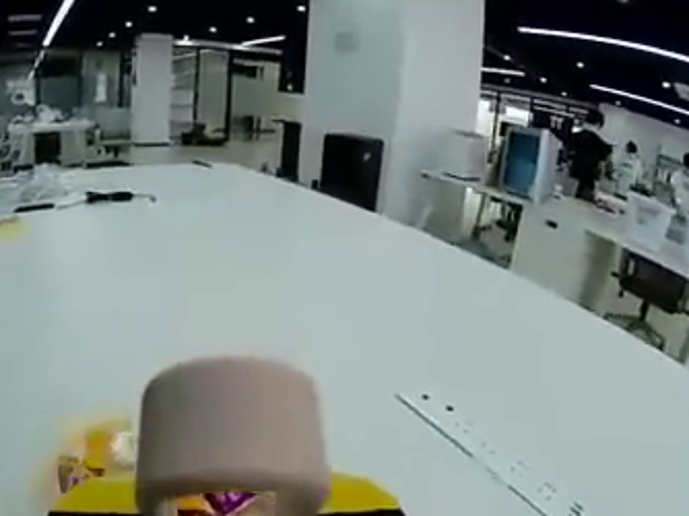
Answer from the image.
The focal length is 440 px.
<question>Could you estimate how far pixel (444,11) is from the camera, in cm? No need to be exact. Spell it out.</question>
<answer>Two hundred eighty-nine centimetres.</answer>
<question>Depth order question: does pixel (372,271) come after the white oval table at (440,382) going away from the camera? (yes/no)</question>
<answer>Yes.</answer>
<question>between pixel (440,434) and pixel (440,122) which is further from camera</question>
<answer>Pixel (440,122).</answer>
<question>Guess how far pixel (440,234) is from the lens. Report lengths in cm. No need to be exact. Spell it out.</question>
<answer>Three hundred fifty-five centimetres.</answer>
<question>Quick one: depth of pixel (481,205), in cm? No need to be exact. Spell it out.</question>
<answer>Three hundred ninety centimetres.</answer>
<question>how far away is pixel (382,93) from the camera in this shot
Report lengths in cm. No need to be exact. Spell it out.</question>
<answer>Two hundred ninety-four centimetres.</answer>
